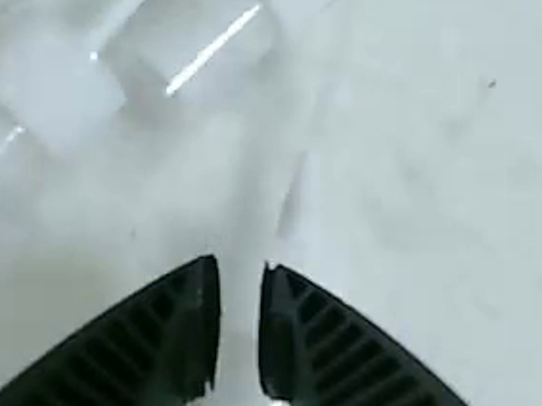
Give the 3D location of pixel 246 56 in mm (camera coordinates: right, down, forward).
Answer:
(-5, -27, 159)

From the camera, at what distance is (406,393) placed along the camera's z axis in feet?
0.34

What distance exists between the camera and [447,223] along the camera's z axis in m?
0.18

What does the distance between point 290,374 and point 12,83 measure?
0.07m

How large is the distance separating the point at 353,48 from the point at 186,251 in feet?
0.19

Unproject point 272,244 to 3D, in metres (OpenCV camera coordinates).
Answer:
(0.000, 0.008, 0.170)

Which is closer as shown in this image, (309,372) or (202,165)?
(309,372)

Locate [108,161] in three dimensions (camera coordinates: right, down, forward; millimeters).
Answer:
(-31, -8, 165)

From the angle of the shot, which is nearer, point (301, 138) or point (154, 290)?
point (154, 290)

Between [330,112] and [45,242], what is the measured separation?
63 mm

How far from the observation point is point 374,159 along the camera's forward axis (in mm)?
180

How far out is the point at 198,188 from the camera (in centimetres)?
16.9

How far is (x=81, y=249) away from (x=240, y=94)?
45 millimetres

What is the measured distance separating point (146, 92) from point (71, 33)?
0.02m

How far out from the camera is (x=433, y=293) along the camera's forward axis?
6.97 inches

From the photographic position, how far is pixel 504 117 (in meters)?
0.19

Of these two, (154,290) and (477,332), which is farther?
(477,332)

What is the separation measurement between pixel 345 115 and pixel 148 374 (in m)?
0.09

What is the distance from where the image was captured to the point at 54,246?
16.0 cm

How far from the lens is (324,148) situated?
17.7 centimetres

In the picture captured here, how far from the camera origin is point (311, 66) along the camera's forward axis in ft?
0.59
